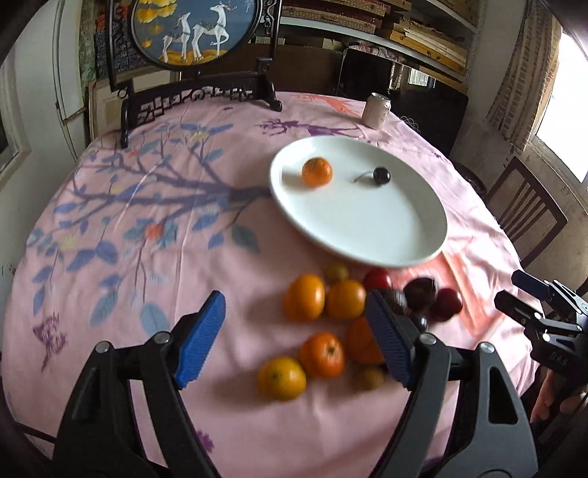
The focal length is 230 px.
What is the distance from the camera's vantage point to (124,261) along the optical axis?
0.193m

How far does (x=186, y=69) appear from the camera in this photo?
356mm

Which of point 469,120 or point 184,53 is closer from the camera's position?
point 184,53

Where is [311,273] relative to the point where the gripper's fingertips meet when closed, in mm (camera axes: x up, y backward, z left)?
(-5, -91, -18)

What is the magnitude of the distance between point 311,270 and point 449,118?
1582mm

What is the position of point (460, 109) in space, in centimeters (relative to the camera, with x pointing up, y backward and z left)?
(84.4, -104.6, -113.2)

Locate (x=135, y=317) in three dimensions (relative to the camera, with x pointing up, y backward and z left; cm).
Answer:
(-7.8, -15.9, 14.6)

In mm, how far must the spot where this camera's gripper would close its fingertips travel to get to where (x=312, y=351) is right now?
56

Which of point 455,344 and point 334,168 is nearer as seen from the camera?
point 455,344

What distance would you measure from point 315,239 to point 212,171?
0.630 ft

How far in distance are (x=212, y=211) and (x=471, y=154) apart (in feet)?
5.701

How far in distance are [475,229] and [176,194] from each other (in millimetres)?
482

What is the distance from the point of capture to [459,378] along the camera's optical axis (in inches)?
2.13

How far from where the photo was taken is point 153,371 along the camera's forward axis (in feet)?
0.168

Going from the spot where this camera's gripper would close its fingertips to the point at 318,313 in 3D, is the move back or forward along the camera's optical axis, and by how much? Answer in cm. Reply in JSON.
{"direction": "forward", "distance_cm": 4.5}

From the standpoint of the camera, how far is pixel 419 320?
176 mm

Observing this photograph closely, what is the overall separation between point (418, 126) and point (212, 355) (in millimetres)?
1532

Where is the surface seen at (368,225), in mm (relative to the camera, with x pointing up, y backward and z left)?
(10, -270, -92)

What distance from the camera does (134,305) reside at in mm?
166

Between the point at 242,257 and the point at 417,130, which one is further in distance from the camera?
the point at 417,130

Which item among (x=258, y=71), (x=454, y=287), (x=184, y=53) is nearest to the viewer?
(x=454, y=287)

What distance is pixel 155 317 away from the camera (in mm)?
165

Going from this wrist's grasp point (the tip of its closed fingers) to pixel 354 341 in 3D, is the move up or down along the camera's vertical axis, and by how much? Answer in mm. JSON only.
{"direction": "down", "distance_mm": 49}

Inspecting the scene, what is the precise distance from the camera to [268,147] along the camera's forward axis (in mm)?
352

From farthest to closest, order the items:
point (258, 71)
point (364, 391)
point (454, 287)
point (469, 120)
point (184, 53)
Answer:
point (469, 120) > point (258, 71) > point (184, 53) > point (454, 287) > point (364, 391)

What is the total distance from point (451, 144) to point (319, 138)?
1.494 m

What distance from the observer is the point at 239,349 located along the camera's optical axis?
6.45 inches
